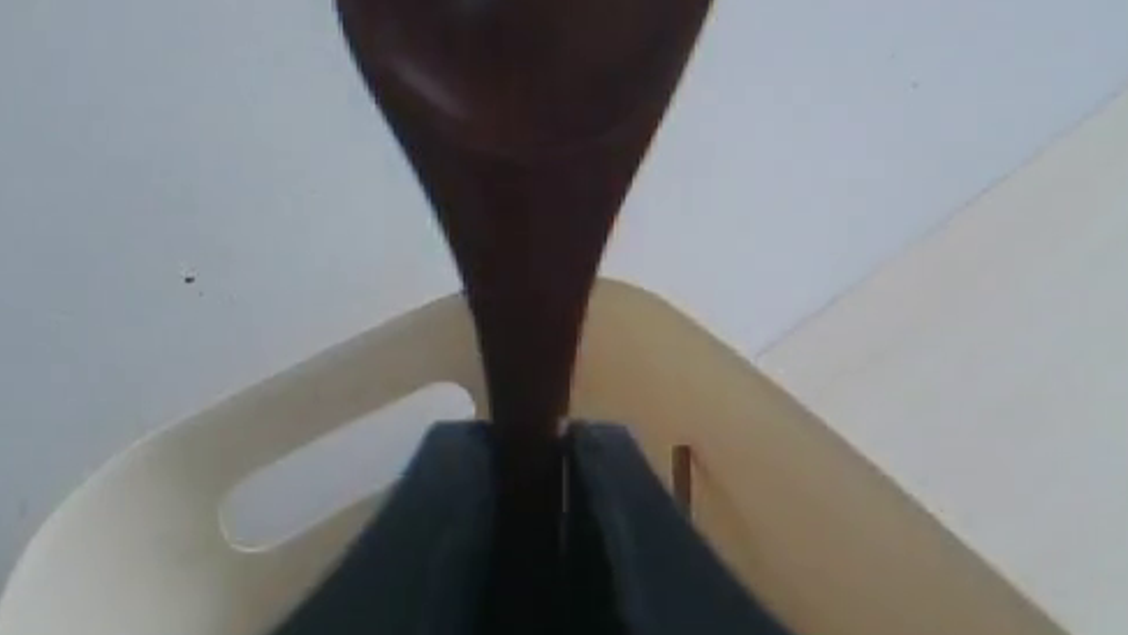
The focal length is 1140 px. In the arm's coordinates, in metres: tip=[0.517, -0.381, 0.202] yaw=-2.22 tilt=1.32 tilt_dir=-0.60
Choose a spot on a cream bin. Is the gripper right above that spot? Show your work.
Cream bin: pixel (881, 578)
Going straight down, the gripper lands at: (544, 504)
Error right in the image ≈ 0.050 m
Error up in the image ≈ 0.074 m, ignoring height (the point only appears below the landing spot because of the viewpoint)
Image right, in the arm's axes = (cos(yaw), sin(yaw)) = (cos(-2.22), sin(-2.22)) = (-0.605, -0.797)
Image up, in the arm's axes = (-sin(yaw), cos(yaw)) = (0.797, -0.605)
Move = error right × image right + error up × image up = 0.050 × (-0.605, -0.797) + 0.074 × (0.797, -0.605) = (0.029, -0.085) m
New position = tip + move = (0.517, -0.381) + (0.029, -0.085) = (0.546, -0.466) m
Distance to move = √(0.029² + (-0.085)²) = 0.090 m
Lined up (within 0.02 m)? 0.090 ≥ 0.02, so no
